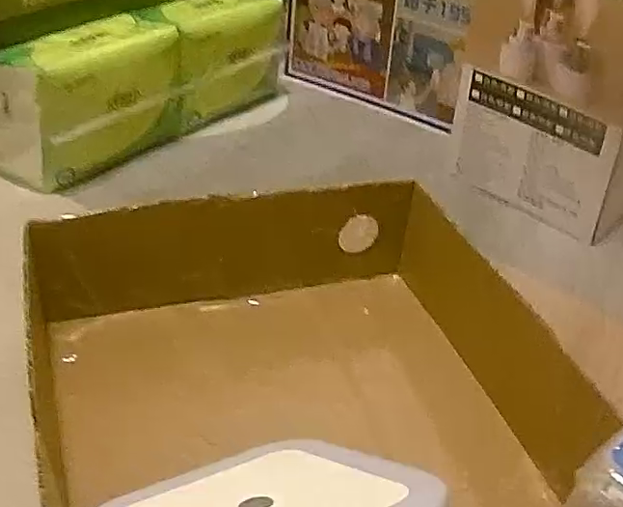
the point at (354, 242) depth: 410 mm
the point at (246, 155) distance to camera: 558 mm
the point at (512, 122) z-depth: 505 mm
